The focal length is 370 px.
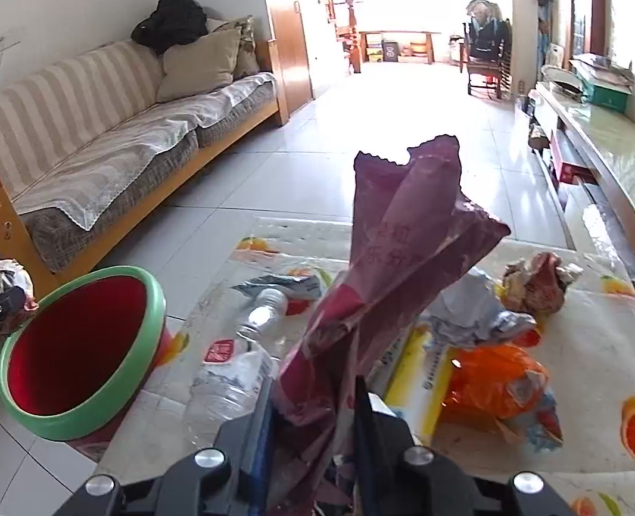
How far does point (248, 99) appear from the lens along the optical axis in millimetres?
1793

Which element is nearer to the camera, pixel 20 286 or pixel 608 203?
pixel 20 286

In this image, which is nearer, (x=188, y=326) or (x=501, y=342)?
(x=501, y=342)

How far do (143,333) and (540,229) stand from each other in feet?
4.32

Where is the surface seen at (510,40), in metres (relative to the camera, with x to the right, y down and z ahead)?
(1.518, -1.783, 2.251)

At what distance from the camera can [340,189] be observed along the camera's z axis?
1507 millimetres

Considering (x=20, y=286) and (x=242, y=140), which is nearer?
(x=20, y=286)

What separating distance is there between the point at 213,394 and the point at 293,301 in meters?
0.16

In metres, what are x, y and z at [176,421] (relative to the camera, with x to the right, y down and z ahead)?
(-0.126, 0.143, 0.285)

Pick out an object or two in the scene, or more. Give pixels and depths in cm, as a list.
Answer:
- yellow box (418, 381): 23.0 cm
- orange bag (495, 381): 22.0 cm
- plastic bottle (233, 381): 25.1 cm
- bin (78, 351): 44.4 cm
- wad (4, 280): 21.9 cm
- table (615, 339): 28.5 cm

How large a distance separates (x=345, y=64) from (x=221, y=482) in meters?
3.99

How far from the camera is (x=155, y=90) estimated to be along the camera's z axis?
1.81 meters

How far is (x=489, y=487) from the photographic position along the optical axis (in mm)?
62

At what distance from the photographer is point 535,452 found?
0.728ft

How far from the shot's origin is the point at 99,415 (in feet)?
0.90

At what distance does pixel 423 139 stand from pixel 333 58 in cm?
177.1

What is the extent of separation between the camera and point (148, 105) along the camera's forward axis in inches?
70.37

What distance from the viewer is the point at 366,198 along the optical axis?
4.34 inches
